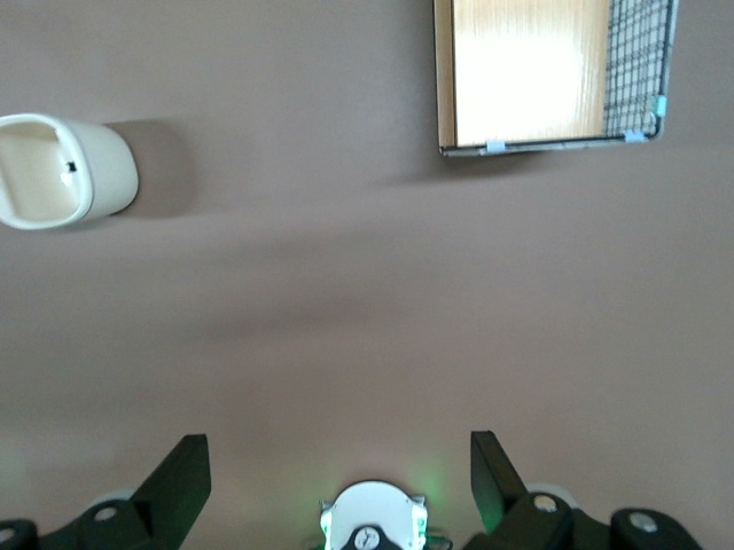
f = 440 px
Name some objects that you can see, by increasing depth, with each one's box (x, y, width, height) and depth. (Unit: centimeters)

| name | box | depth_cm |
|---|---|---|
| wooden board | [439, 0, 170, 147] | 44.2 |
| white cup | [0, 113, 139, 116] | 55.1 |

